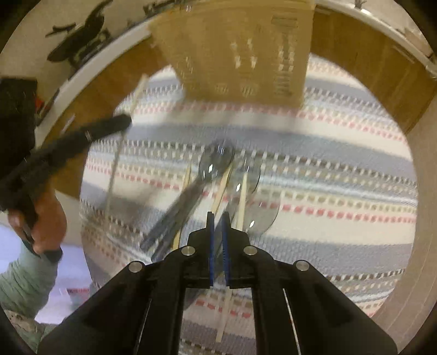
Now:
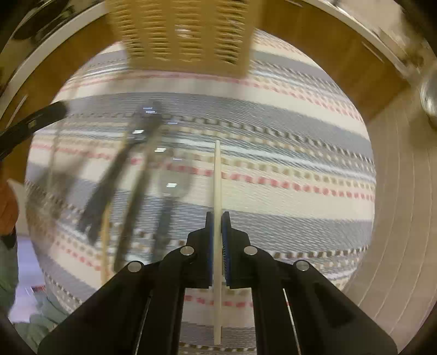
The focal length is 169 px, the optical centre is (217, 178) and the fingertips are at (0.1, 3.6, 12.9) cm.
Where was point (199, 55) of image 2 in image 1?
[254, 88]
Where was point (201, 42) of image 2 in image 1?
[255, 74]
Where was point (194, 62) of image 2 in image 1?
[249, 94]
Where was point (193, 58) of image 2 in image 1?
[248, 90]
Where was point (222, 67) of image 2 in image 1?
[277, 99]
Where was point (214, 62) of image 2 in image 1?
[269, 94]
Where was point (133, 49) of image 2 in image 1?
[187, 81]
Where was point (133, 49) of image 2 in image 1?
[187, 82]
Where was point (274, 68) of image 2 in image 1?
[327, 96]
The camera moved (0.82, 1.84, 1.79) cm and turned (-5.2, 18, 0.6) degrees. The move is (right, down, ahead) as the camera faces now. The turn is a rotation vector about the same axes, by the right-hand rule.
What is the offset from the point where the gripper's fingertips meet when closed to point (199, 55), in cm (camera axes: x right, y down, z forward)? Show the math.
Same point in image 1: (254, 88)
Lens distortion: too large to triangulate
Depth ≈ 16.5 cm
Right of the camera ≈ -2.2 cm
Down from the camera ≈ -15.0 cm
From the fingertips = (right, down, depth) - fingertips = (-2.2, -15.0, 16.5) - (0.1, 3.6, 12.9) = (-2.3, -18.6, 3.6) cm
Between the fingers? no
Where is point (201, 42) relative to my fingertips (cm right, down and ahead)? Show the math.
Same point in image 1: (255, 74)
Lens distortion: too large to triangulate
Depth ≈ 14.5 cm
Right of the camera ≈ -1.9 cm
Down from the camera ≈ -15.5 cm
From the fingertips = (right, down, depth) - fingertips = (-1.9, -15.5, 14.5) - (0.1, 3.6, 12.9) = (-2.0, -19.1, 1.6) cm
Between the fingers? no
